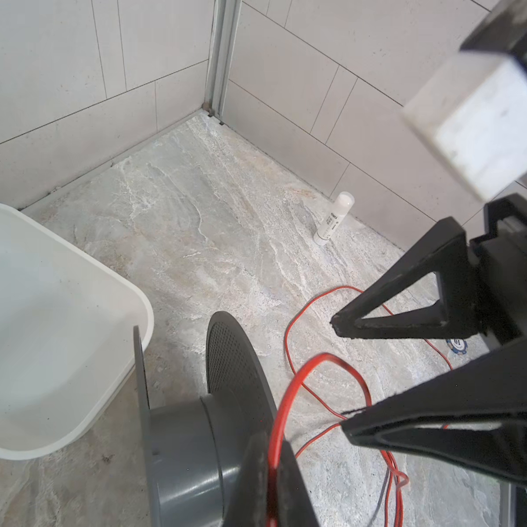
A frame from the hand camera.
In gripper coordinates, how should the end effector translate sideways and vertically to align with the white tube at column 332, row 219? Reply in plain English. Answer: It's 11.4 cm to the right and 4.0 cm down.
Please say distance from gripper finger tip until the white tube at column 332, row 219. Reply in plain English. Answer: The white tube at column 332, row 219 is 41.0 cm away.
